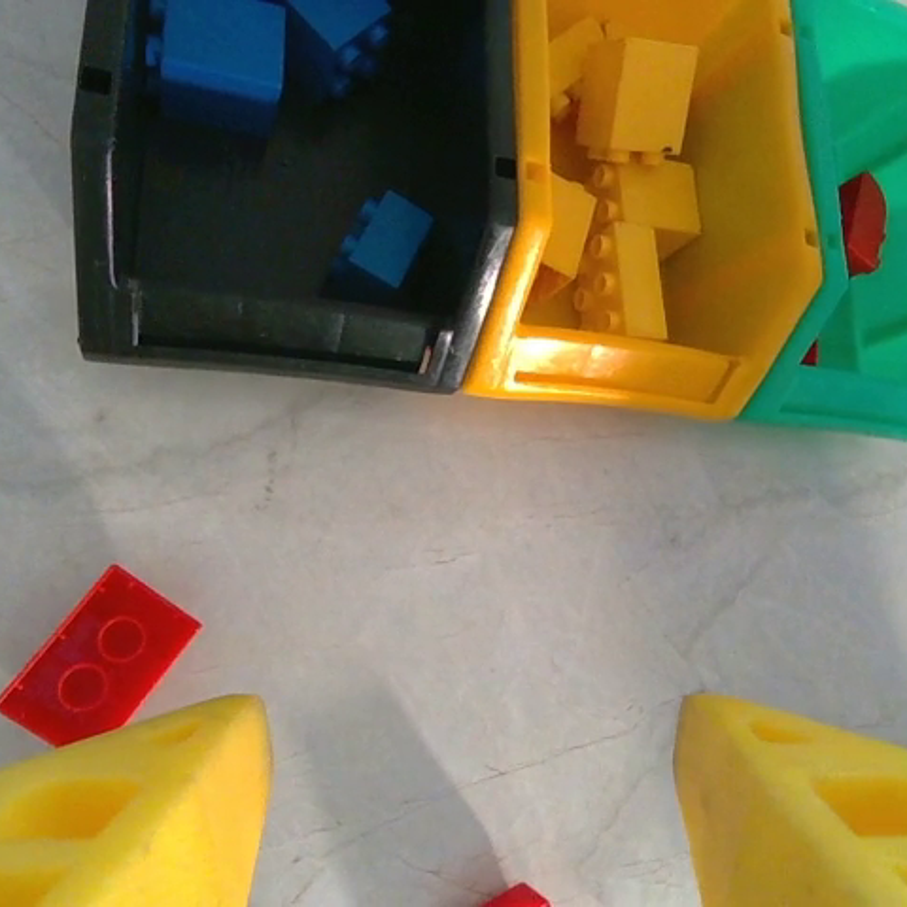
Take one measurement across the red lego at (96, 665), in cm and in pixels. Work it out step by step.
Real span ≈ 3.1 cm
Endpoints: (57, 631), (140, 702)
Span in pixels = √((140 − 57)² + (702 − 631)²) = 109 px
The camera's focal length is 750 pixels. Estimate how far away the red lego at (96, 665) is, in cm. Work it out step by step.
Distance from the camera = focal length × real span ÷ span in pixels = 750 × 3.1 ÷ 109 = 21.3 cm
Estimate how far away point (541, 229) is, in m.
0.225
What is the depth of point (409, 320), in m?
0.240
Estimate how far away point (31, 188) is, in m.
0.246
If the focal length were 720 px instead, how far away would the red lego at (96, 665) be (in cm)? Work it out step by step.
Distance from the camera = focal length × real span ÷ span in pixels = 720 × 3.1 ÷ 109 = 20.5 cm
